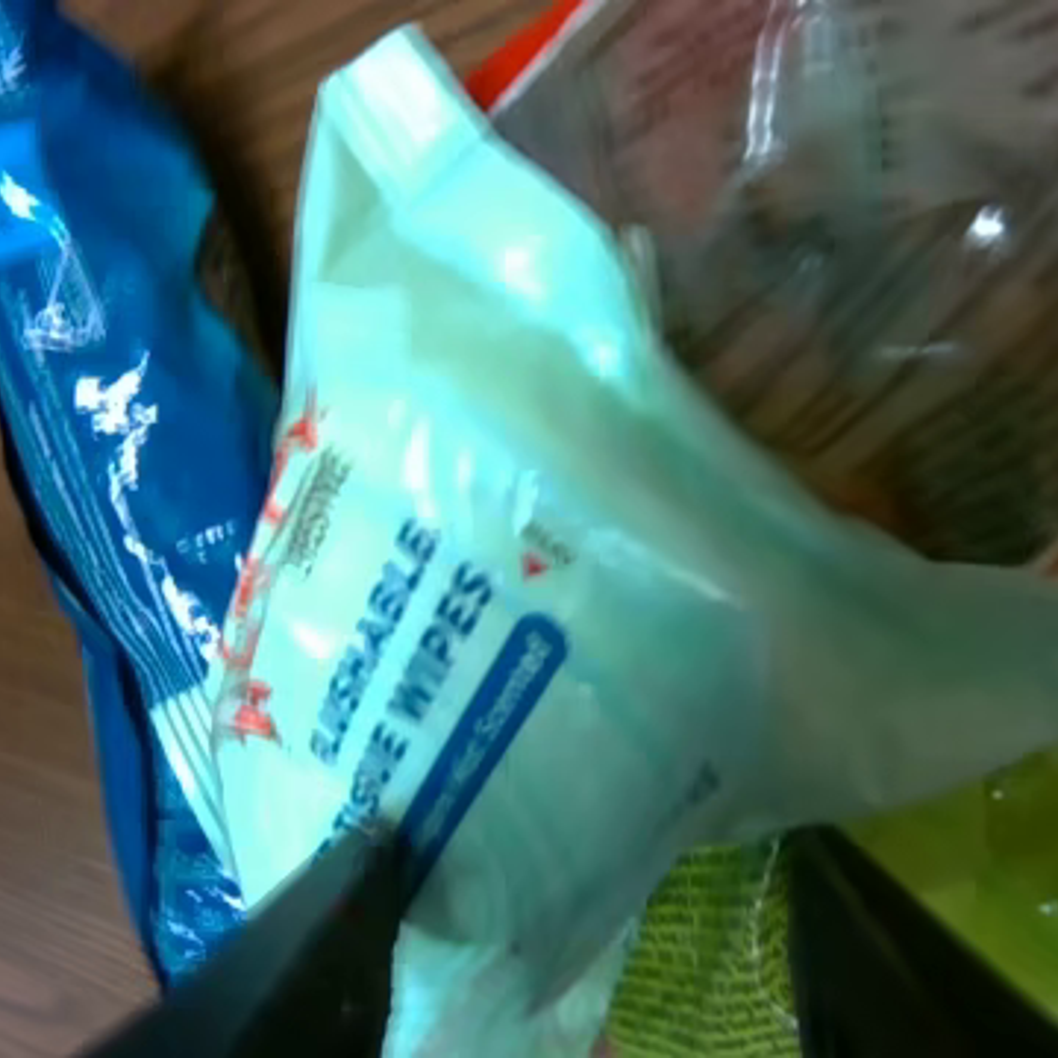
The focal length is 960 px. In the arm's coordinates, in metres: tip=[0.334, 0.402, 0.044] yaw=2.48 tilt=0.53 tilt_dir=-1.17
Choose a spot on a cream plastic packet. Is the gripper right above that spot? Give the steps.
Cream plastic packet: pixel (589, 662)
Where the gripper would land: (589, 874)
Error right in the image ≈ 0.006 m
Error up in the image ≈ 0.026 m
Image right, in the arm's axes = (cos(yaw), sin(yaw)) = (cos(2.48), sin(2.48)) = (-0.789, 0.614)
Image up, in the arm's axes = (-sin(yaw), cos(yaw)) = (-0.614, -0.789)
Move = error right * image right + error up * image up = 0.006 * (-0.789, 0.614) + 0.026 * (-0.614, -0.789) = (-0.021, -0.017) m
Target = tip + move = (0.334, 0.402) + (-0.021, -0.017) = (0.313, 0.385) m
Length of the move = sqrt((-0.021)^2 + (-0.017)^2) = 0.027 m
Lined up (within 0.02 m)? 0.027 >= 0.02, so no
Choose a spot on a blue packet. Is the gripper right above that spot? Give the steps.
Blue packet: pixel (92, 248)
Where the gripper would land: (589, 874)
Error right in the image ≈ -0.096 m
Error up in the image ≈ 0.066 m
Image right, in the arm's axes = (cos(yaw), sin(yaw)) = (cos(2.48), sin(2.48)) = (-0.789, 0.614)
Image up, in the arm's axes = (-sin(yaw), cos(yaw)) = (-0.614, -0.789)
Move = error right * image right + error up * image up = -0.096 * (-0.789, 0.614) + 0.066 * (-0.614, -0.789) = (0.035, -0.111) m
Target = tip + move = (0.334, 0.402) + (0.035, -0.111) = (0.369, 0.291) m
Length of the move = sqrt(0.035^2 + (-0.111)^2) = 0.116 m
Lined up (within 0.02 m)? 0.116 >= 0.02, so no
